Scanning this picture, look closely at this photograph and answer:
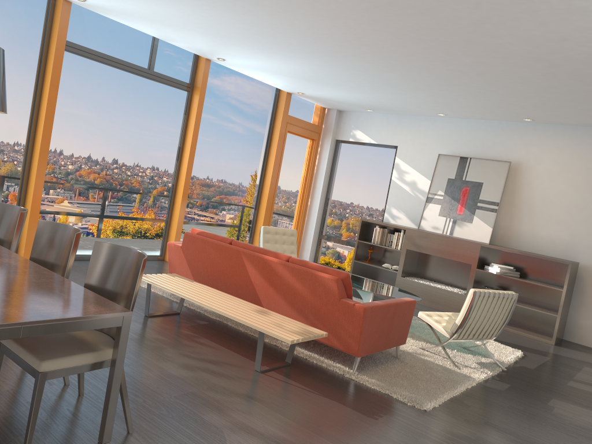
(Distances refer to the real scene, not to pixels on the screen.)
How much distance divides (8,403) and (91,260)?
35.7 inches

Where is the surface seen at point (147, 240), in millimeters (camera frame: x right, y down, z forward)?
(-2232, 350, 7715)

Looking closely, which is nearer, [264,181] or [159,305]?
[159,305]

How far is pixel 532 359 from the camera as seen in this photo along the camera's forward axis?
6017 millimetres

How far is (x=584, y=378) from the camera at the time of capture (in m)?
5.61

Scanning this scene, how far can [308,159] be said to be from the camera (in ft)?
33.6

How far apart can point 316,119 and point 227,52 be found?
3.44 metres

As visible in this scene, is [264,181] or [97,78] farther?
[264,181]

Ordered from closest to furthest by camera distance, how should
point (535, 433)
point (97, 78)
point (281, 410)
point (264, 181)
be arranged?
point (281, 410), point (535, 433), point (97, 78), point (264, 181)

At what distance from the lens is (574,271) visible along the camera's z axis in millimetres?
7205

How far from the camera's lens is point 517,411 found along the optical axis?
4.23 m

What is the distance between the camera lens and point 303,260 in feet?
15.3

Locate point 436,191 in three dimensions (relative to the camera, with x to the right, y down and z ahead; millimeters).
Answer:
(2376, -447, 8653)

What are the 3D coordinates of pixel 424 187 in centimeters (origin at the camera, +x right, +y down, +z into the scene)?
(227, -53, 905)

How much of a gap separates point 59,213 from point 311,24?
3954 mm

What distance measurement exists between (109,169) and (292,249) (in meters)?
2.93

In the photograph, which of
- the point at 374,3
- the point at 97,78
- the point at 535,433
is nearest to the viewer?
the point at 535,433

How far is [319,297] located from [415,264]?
4.28 m

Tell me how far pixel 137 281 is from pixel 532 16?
3573 mm

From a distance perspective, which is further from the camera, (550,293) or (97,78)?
(550,293)

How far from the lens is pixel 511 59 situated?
204 inches

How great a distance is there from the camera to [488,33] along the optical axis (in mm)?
4588

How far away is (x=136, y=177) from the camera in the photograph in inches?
290
